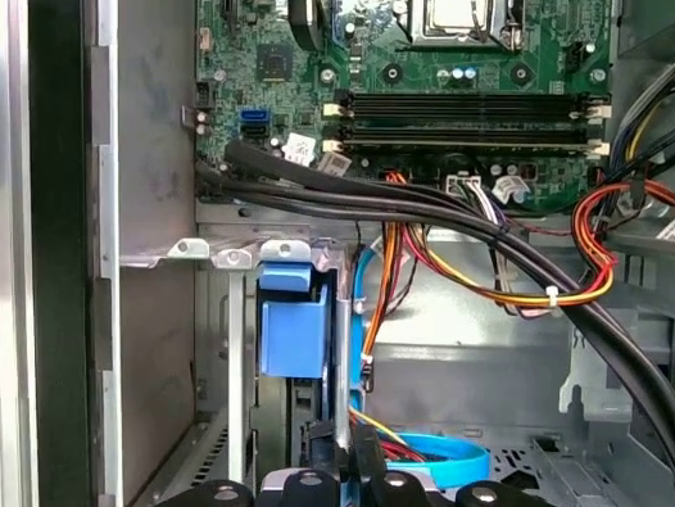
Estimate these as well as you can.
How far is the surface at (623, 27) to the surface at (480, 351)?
It comes to 21.2 centimeters.
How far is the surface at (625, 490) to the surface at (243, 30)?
It comes to 33.8 centimeters.
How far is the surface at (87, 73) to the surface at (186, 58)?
It comes to 14.8 centimeters.
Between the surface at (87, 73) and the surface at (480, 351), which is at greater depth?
The surface at (480, 351) is farther.
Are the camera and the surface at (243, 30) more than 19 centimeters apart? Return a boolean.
True
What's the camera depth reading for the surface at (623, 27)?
About 30.0 centimeters from the camera.
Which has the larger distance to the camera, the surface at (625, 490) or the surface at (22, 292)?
I think the surface at (22, 292).
